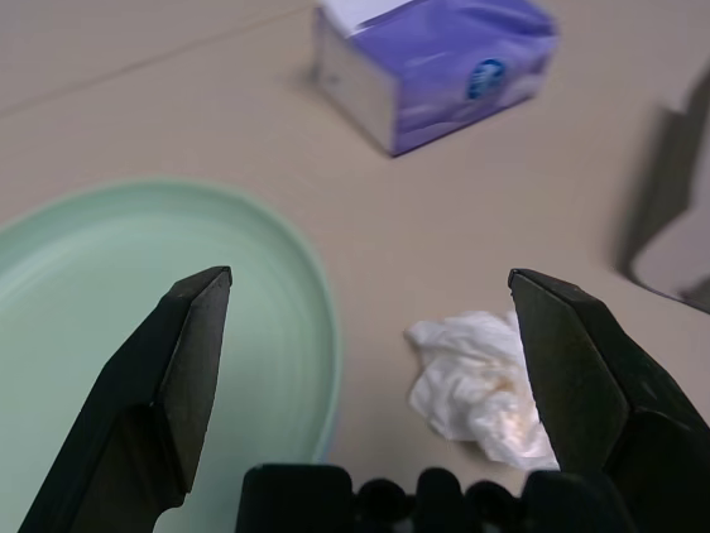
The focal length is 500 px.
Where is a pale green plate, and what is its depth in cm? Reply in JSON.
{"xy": [22, 323], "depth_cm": 23.1}
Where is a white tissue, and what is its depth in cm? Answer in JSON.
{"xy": [470, 393], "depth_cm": 19.9}
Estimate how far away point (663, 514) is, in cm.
6.9
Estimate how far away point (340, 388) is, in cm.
21.4
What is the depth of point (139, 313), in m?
0.235
